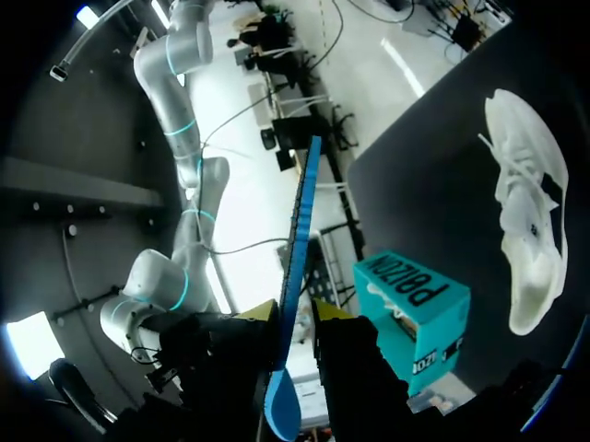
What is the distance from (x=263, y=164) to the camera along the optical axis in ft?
10.119

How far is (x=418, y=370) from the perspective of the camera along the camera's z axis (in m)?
0.273

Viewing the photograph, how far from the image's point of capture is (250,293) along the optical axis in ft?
10.327

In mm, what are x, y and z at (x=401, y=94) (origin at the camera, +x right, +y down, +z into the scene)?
(812, -1025, 1085)

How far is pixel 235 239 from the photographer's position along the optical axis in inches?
122.22

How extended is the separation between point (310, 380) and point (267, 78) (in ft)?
17.347

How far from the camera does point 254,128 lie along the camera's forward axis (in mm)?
3074

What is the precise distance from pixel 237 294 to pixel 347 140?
2.996 m

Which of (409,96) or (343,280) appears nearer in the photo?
(409,96)

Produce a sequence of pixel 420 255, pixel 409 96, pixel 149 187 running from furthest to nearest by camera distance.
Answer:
1. pixel 149 187
2. pixel 409 96
3. pixel 420 255

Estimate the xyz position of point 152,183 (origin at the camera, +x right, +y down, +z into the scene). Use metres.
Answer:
(-2.457, -0.735, 2.609)

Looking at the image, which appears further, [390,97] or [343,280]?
[343,280]

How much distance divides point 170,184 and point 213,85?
2279mm

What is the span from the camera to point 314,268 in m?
2.774

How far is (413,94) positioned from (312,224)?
7.951 feet

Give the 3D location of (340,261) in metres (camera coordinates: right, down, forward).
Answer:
(0.746, 0.598, 3.200)

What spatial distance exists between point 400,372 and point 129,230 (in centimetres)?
315.3

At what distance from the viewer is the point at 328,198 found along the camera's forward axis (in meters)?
3.152

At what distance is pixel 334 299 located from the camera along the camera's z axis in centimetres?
276.0

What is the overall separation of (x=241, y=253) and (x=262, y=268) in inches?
16.31

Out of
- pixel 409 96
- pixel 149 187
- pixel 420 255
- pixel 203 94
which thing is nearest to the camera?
pixel 420 255

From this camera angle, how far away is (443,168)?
0.965ft

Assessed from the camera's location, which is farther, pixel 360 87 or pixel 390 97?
pixel 360 87
